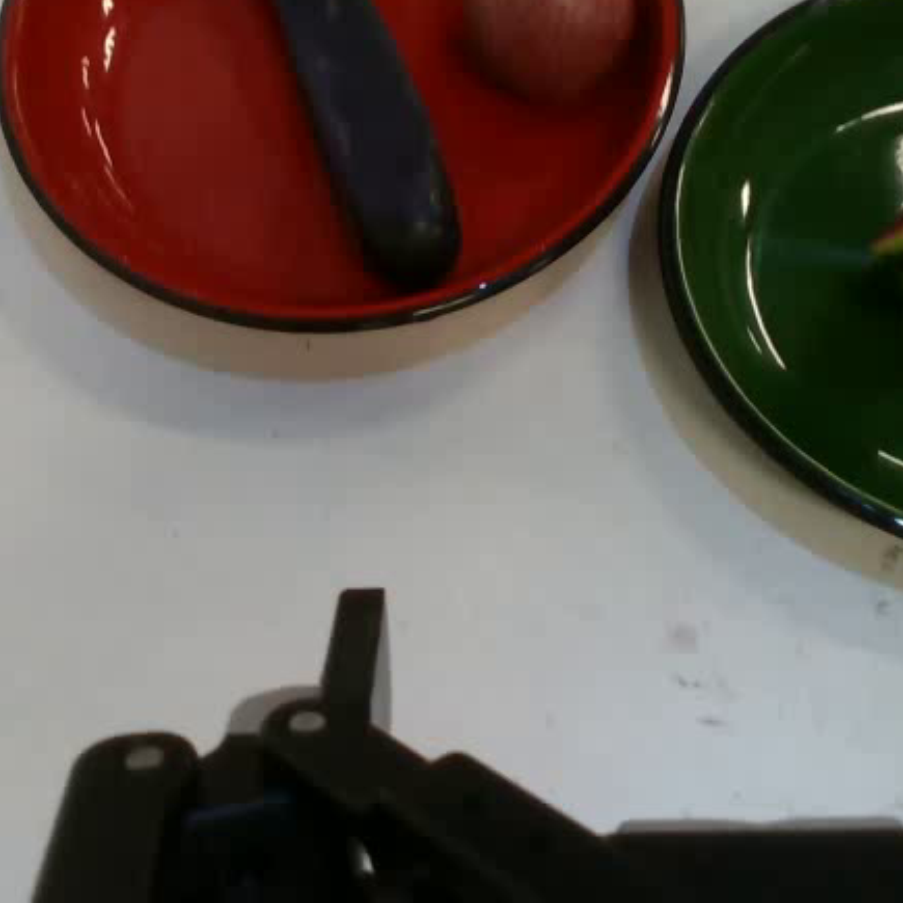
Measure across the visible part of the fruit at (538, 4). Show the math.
Physical size ≈ 5.7 cm
Endpoints: (466, 4), (632, 4)
Size in pixels = 632 − 466 = 166 px
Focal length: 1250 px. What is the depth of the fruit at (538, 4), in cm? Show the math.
Distance = focal length × physical size / size in pixels = 1250 × 5.7 / 166 = 42.9 cm
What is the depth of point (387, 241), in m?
0.415
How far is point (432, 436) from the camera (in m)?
0.421
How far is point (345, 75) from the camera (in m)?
0.435
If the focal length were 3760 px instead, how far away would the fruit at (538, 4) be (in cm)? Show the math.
Distance = focal length × physical size / size in pixels = 3760 × 5.7 / 166 = 129.1 cm
